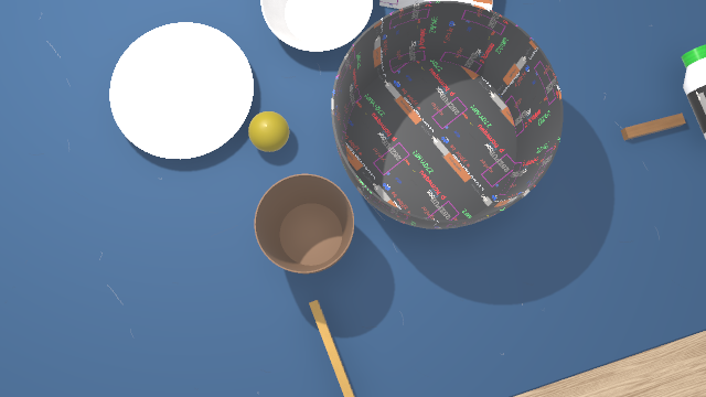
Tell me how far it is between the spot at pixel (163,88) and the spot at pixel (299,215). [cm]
21cm
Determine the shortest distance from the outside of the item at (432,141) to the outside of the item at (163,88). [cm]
10cm
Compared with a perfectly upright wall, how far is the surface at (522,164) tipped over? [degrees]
9 deg
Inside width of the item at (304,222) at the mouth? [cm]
9cm
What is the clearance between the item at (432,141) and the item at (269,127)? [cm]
5cm
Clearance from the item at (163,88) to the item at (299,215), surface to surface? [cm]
9cm
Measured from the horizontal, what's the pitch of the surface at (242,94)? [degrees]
36 deg
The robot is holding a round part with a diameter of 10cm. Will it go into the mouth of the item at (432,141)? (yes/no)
Yes
